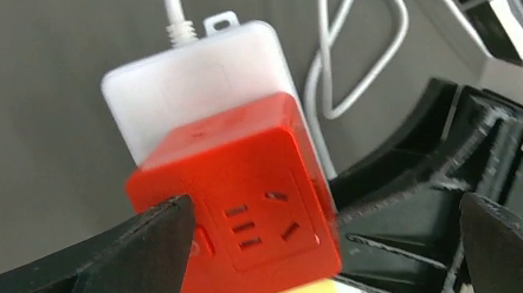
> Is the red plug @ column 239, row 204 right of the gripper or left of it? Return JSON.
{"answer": "left"}
